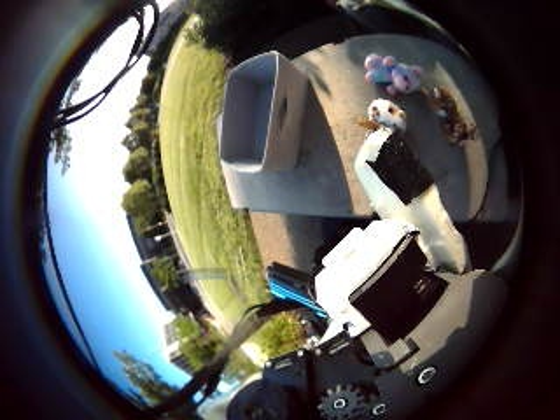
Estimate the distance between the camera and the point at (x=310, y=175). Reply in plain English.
It's 0.440 meters away.
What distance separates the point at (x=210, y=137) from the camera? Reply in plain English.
It's 1.798 meters away.
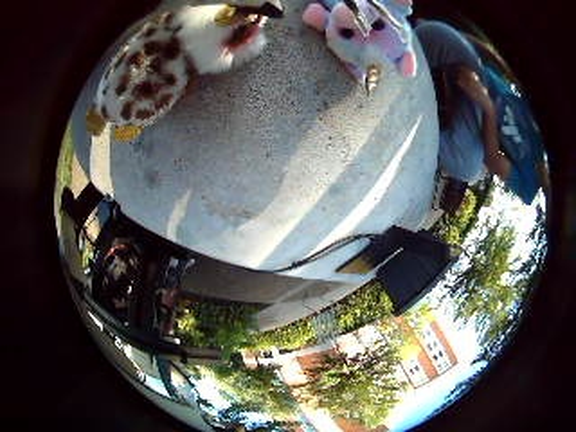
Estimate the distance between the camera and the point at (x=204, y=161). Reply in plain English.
It's 0.122 meters away.
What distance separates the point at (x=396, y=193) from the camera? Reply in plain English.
It's 0.287 meters away.
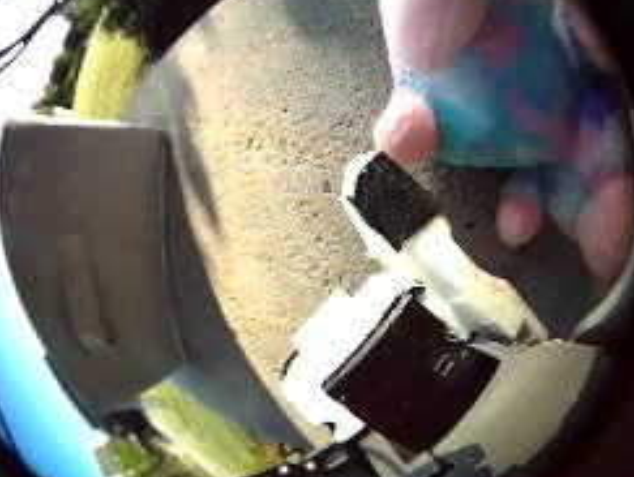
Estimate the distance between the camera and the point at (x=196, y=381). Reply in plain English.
It's 0.267 meters away.
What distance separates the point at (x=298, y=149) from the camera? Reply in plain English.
It's 0.107 meters away.
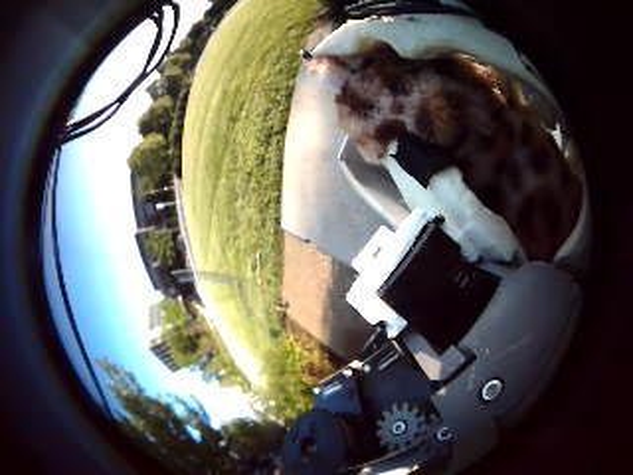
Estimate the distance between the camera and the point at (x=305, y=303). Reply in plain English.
It's 1.550 meters away.
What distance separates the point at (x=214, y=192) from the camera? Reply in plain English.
It's 2.660 meters away.
